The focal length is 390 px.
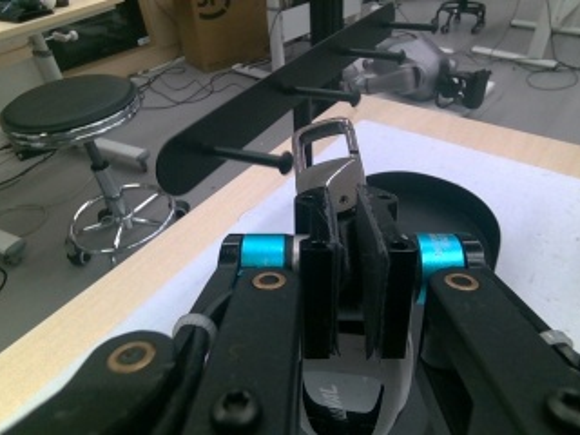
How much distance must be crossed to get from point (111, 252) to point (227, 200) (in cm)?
93.0

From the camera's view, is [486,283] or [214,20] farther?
[214,20]

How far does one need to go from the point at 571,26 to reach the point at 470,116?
1.69 m

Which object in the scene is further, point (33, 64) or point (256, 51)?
point (256, 51)

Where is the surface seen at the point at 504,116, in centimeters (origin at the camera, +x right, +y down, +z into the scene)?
(109.5, -51.2, 194.7)

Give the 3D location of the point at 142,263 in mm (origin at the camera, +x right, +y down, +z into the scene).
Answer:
(-142, 45, 387)

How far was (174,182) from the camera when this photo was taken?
0.15 meters

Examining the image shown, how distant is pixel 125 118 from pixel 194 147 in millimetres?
916

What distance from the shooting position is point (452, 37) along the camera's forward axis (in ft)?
9.32

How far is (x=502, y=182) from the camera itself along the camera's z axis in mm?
438

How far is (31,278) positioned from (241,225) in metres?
1.14

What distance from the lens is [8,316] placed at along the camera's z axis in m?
1.14

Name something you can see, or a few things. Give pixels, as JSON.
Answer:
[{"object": "silver clasp", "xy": [328, 158]}]

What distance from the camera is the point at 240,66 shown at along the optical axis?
100.70 inches

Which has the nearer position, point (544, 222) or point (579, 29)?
point (544, 222)

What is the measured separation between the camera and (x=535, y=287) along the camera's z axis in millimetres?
326

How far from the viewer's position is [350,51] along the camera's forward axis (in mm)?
250

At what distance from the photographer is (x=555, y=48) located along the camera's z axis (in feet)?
8.62
